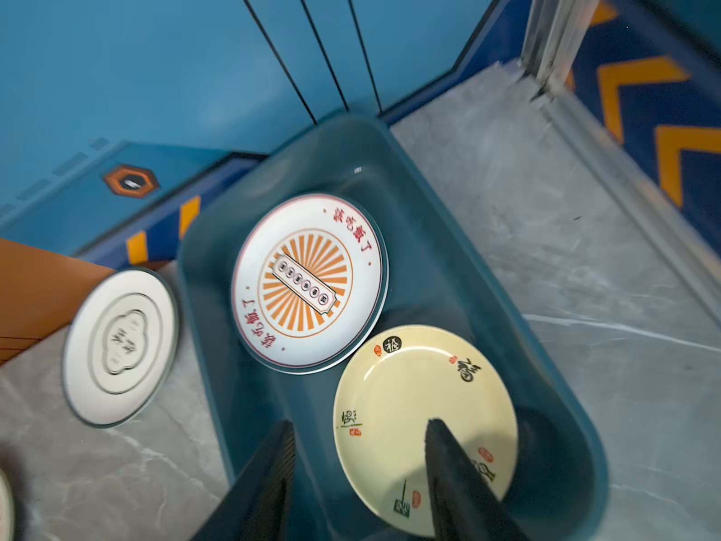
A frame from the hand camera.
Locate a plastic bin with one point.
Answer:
(442, 281)
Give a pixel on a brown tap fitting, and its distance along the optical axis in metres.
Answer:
I can't see the brown tap fitting here.
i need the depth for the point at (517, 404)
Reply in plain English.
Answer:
Seen from the camera, the point at (517, 404) lies at a depth of 0.255 m.
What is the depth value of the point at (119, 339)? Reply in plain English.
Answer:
The scene depth at the point at (119, 339) is 0.394 m.
